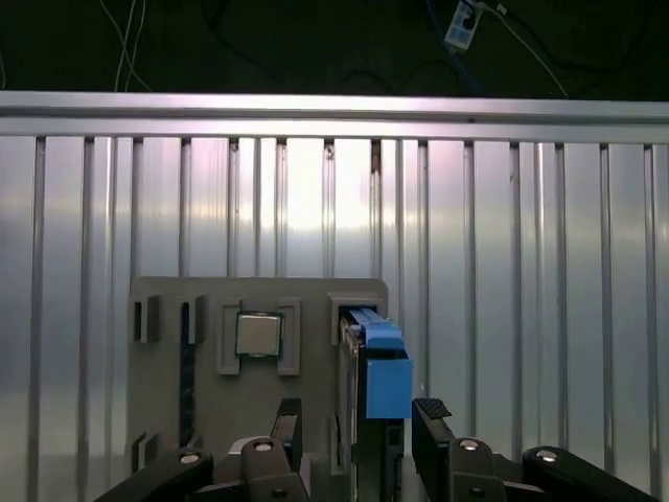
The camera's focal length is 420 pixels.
In the actual world, the CPU chip located at (258, 335) is how far from the grey holder located at (314, 293)? (in mm) Leave out the unit.
Answer:
55
How far is point (583, 89) from me, looking through this camera? (in mm) Leave out the unit.
Answer:
1235
Which one is deeper in the image, the disk located at (382, 361) or the CPU chip located at (258, 335)?
Answer:
CPU chip
The grey holder located at (314, 293) further away than point (293, 428)? Write 1 for yes and 0 for no.
Answer:
1
Report the point-to-point distance between point (583, 89) and the disk located at (382, 361). (in mm) Leave out the unit.
Answer:
1393
How far is it from point (50, 297) over to point (293, 428)? (in mm) Leave out the unit.
Answer:
305
Of the two, point (252, 90) and point (321, 320), which one is farther back?
Answer:
point (252, 90)
